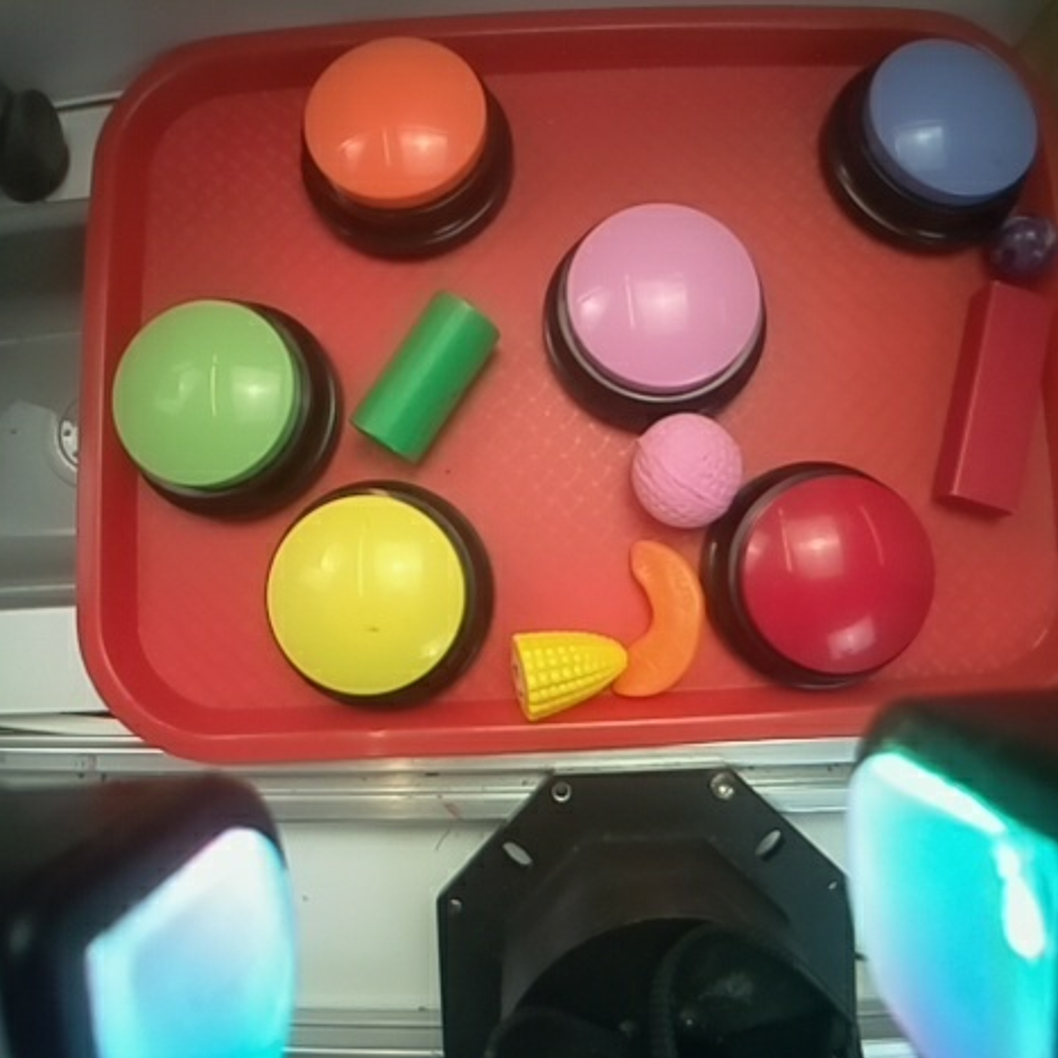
The photo places the yellow button at a depth of 25.7 centimetres.
For the yellow button, the width is 7.1 centimetres.
The depth of the red tray is 28.7 centimetres.
